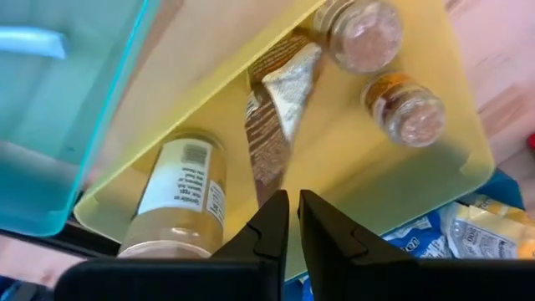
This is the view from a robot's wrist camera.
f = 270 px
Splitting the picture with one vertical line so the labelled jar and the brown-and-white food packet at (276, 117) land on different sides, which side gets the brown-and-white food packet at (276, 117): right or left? right
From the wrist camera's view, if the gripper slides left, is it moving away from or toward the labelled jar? toward
